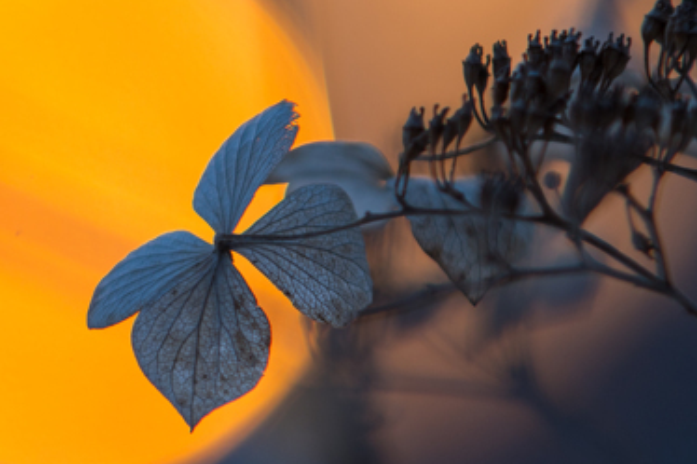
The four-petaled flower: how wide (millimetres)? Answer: about 22 mm
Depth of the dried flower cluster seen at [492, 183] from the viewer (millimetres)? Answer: about 106 mm
